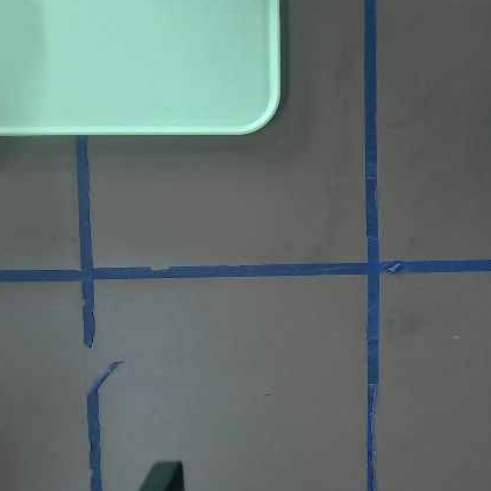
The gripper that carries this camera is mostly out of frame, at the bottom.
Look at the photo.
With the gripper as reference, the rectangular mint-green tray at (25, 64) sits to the left.
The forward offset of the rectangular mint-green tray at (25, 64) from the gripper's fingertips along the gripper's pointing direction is 0.30 metres.
